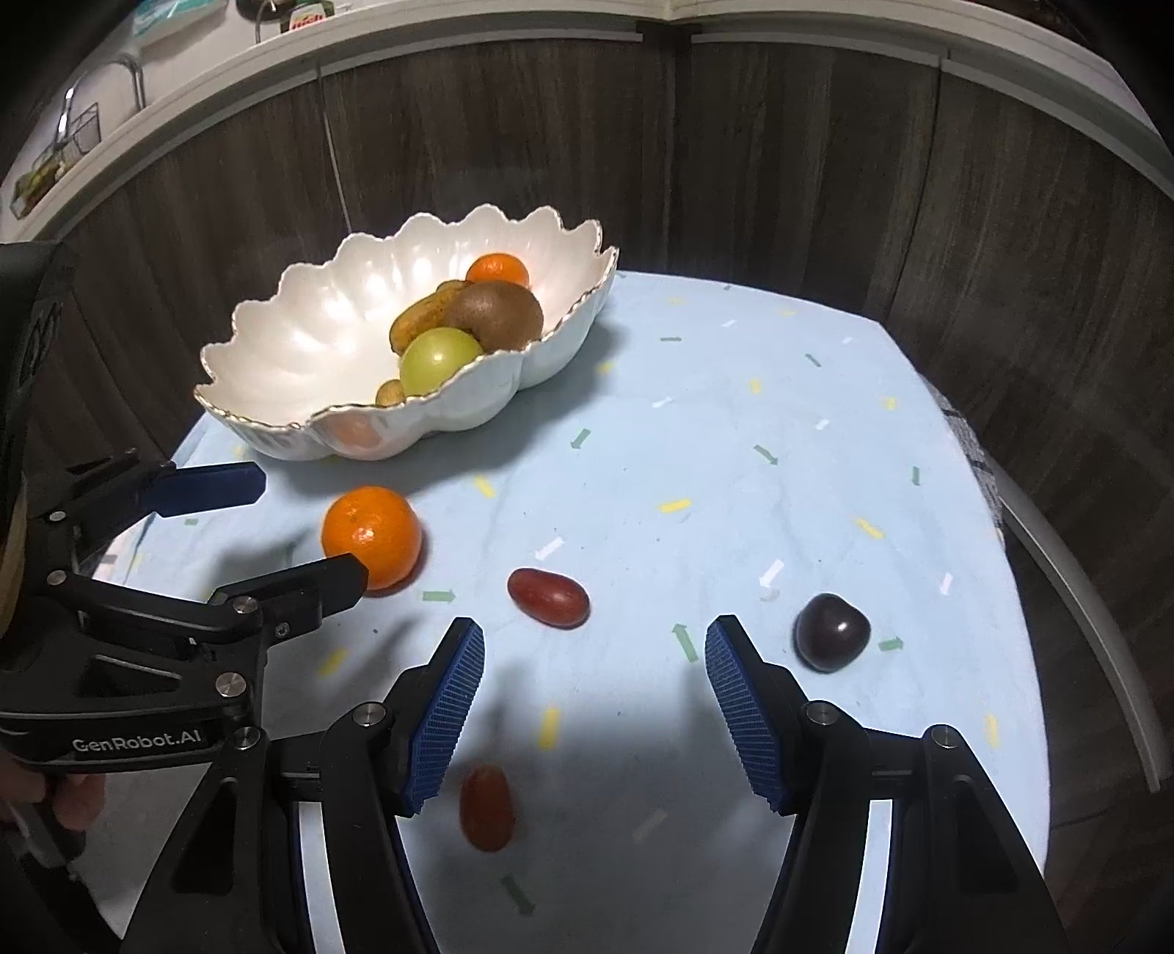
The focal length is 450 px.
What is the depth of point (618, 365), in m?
0.28
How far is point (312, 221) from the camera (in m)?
0.37
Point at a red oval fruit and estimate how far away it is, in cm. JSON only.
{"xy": [556, 601], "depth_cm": 16.5}
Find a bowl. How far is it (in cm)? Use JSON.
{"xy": [303, 365], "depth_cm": 27.9}
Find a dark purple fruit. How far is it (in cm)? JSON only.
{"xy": [833, 630], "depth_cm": 14.3}
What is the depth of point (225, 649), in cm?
7.6
